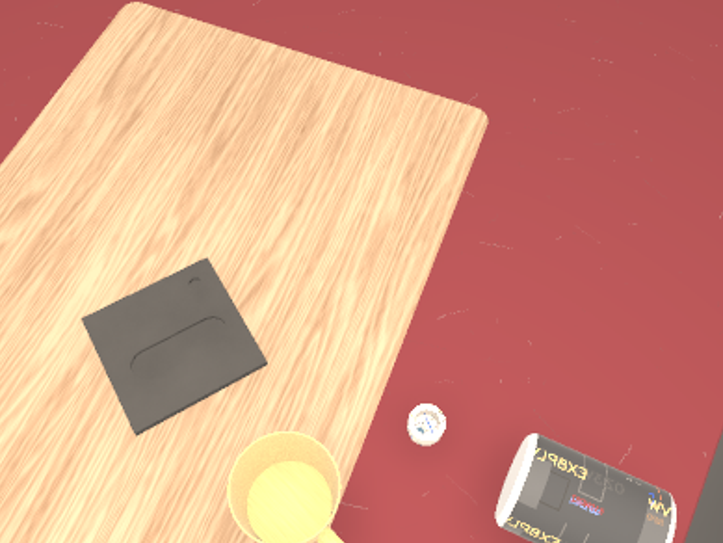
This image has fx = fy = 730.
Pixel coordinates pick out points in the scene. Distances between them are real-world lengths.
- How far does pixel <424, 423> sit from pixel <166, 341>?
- 0.23 m
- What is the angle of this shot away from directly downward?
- 28°
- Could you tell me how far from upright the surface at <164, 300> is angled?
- 90°
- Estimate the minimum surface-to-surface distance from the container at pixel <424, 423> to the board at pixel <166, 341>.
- 0.13 m
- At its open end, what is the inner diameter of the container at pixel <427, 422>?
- 0.02 m
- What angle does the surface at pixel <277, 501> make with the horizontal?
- 0°
